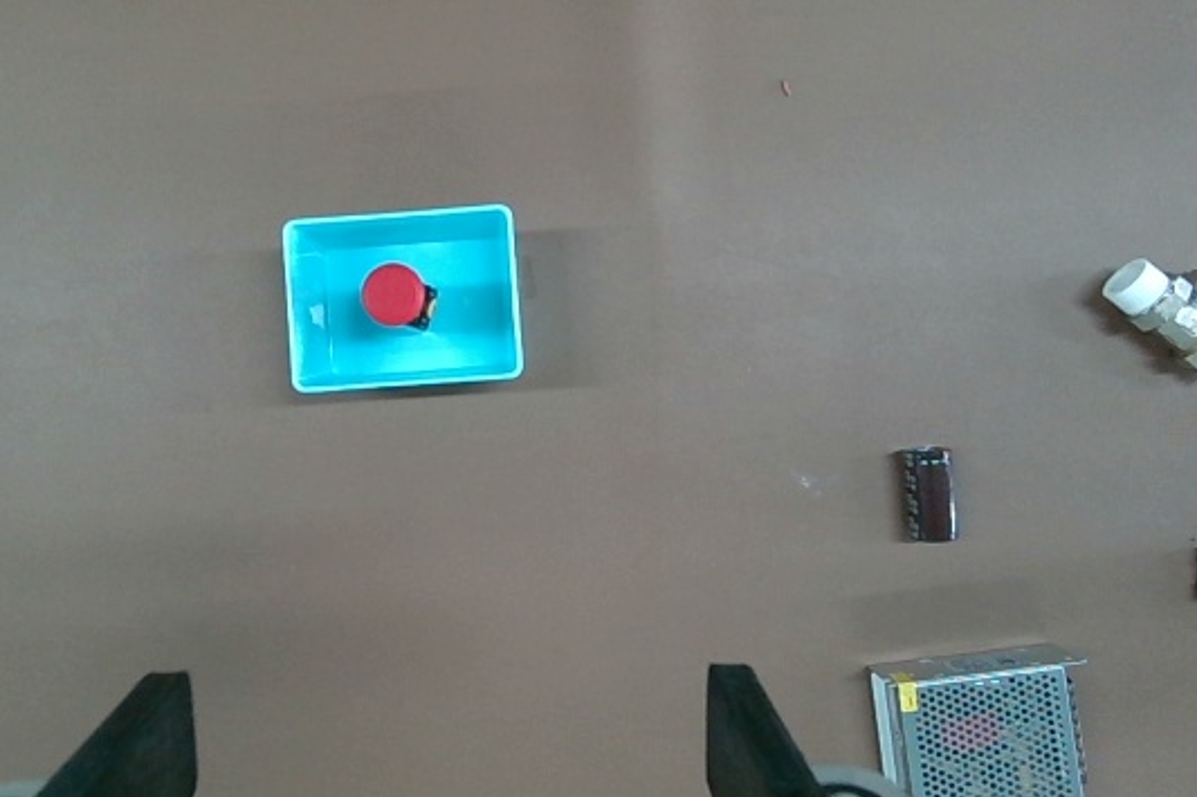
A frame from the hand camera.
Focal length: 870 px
**check: width of the red button < 8.5 centimeters? Answer yes or no.**
yes

**How much distance separates the camera from the red button?**
about 54.2 centimeters

